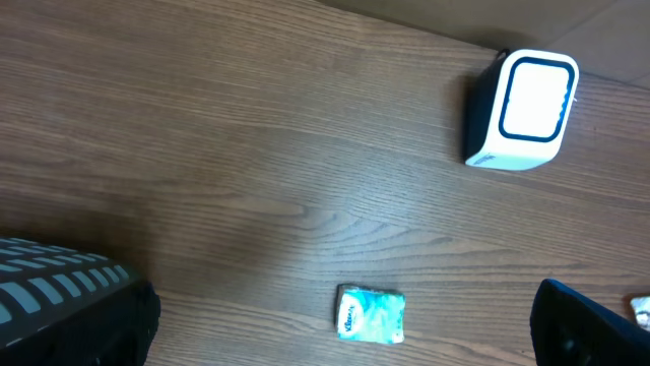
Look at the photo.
How far off is the teal packet from whoever took this picture in inches? Answer: approx. 14.3 inches
Estimate the teal packet's real width, not how big it looks in the image. Report lengths in inches. Answer: approx. 2.9 inches
